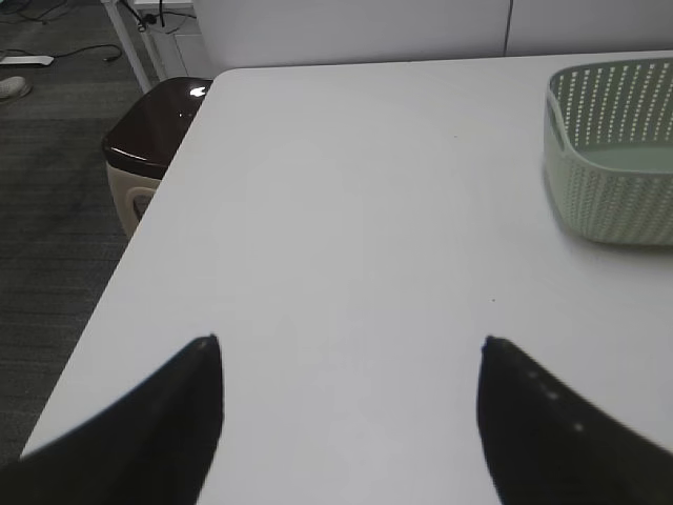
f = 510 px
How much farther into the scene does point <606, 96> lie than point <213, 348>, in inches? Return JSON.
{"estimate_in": 14.6}

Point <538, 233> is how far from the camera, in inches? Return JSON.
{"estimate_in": 18.5}

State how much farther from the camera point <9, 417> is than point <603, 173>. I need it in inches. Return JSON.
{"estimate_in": 27.7}

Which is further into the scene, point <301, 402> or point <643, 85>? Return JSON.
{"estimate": "point <643, 85>"}

